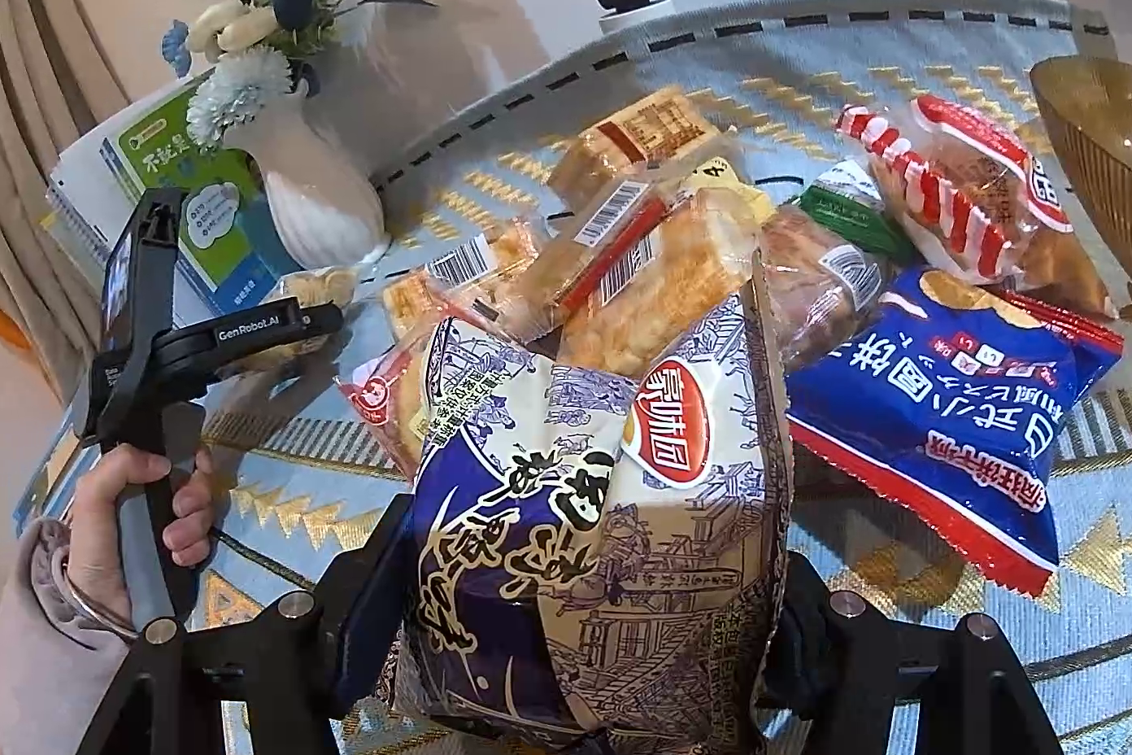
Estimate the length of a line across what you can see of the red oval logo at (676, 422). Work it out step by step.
Real size ~ 1.2 cm
Opposite edges: (634, 417), (710, 426)
Apparent size = sqrt((710 - 634)**2 + (426 - 417)**2) = 77 px
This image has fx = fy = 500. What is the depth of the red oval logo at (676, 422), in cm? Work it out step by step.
Distance from the camera = focal length * real size / apparent size = 500 * 1.2 / 77 = 7.8 cm
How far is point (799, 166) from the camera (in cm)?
23.1
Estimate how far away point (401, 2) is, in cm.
30.3
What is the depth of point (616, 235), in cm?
16.7
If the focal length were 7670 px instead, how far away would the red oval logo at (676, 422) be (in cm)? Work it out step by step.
Distance from the camera = focal length * real size / apparent size = 7670 * 1.2 / 77 = 119.5 cm
